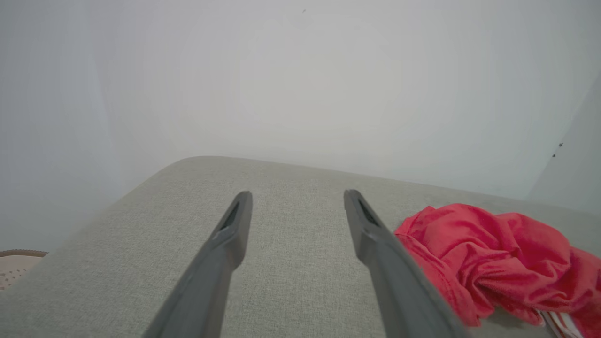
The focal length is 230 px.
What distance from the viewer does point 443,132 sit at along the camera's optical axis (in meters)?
0.647

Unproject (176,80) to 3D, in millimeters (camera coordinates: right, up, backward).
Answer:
(-331, 218, -611)

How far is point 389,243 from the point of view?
0.071 meters

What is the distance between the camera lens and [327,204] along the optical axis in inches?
14.95

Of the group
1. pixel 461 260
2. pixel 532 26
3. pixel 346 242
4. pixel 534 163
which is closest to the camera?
pixel 461 260

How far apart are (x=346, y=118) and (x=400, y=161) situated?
0.706 ft

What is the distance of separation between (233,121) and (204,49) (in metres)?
0.195

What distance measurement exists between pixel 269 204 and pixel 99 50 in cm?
64.4

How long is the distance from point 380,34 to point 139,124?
2.314 feet

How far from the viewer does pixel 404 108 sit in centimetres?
62.2

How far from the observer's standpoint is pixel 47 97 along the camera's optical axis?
0.524 metres

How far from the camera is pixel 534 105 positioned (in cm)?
61.1

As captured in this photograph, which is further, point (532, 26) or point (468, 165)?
point (468, 165)

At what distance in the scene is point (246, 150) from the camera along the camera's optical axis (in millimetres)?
684

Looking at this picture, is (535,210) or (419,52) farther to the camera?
(419,52)

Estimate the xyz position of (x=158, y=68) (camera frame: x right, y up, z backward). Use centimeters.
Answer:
(-37.5, 24.6, -60.0)

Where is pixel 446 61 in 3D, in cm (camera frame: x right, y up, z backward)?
(37.1, 25.3, -57.3)

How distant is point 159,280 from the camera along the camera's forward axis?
0.791 ft

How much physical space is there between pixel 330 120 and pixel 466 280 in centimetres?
49.5

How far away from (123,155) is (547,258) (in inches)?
37.32

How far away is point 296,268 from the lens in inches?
10.49

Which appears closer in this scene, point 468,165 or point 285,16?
point 285,16

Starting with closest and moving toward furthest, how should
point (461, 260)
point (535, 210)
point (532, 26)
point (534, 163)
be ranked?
point (461, 260), point (535, 210), point (532, 26), point (534, 163)
